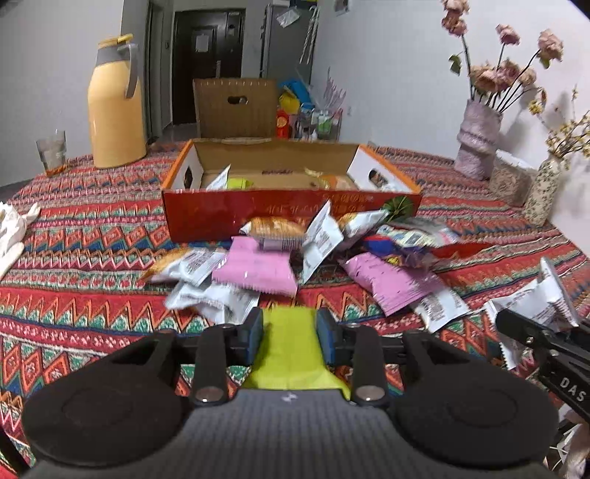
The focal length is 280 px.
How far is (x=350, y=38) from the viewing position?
5.433 feet

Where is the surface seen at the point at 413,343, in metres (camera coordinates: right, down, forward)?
(0.044, 0.035, 0.087)

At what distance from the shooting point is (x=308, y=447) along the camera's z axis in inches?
1.68

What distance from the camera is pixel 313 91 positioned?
2638mm

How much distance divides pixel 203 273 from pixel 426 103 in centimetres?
127.7

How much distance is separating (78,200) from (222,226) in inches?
12.74

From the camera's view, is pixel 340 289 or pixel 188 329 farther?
pixel 340 289

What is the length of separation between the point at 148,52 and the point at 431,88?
11.559ft

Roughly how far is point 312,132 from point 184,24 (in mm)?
3544

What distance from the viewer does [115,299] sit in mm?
232

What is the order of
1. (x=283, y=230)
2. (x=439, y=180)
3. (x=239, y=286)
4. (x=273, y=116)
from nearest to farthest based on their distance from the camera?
(x=239, y=286), (x=283, y=230), (x=439, y=180), (x=273, y=116)

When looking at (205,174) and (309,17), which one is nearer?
(205,174)

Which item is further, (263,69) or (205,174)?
(263,69)

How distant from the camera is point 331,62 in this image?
2.08m

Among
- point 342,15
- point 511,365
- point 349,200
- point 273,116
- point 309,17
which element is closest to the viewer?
point 511,365

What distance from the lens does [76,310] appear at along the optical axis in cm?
21.0

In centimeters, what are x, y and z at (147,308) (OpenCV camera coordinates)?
(-13.5, 5.8, 23.0)

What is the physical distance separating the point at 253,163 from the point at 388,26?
1.48 m

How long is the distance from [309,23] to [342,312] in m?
3.25

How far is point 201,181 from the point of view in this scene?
0.46m

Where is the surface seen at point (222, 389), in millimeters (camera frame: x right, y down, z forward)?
(-17, 36, 62)

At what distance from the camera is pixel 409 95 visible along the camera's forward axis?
3.792 ft

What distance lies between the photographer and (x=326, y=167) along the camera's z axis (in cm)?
52.9
